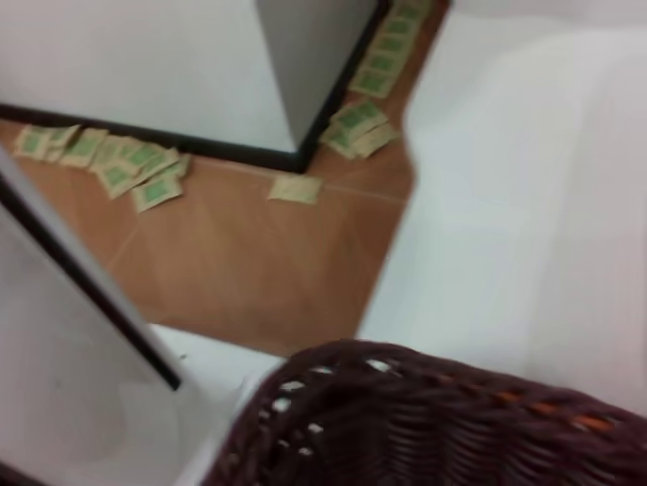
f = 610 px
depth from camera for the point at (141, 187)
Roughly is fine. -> 159 centimetres.
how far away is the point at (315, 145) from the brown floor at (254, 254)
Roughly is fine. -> 33 centimetres.
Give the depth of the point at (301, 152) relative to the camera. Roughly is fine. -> 148 centimetres.
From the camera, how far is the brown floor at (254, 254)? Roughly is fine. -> 140 centimetres.
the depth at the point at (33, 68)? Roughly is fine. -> 158 centimetres.
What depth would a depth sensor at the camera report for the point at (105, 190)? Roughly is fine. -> 160 centimetres.
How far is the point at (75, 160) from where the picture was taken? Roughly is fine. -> 169 centimetres.
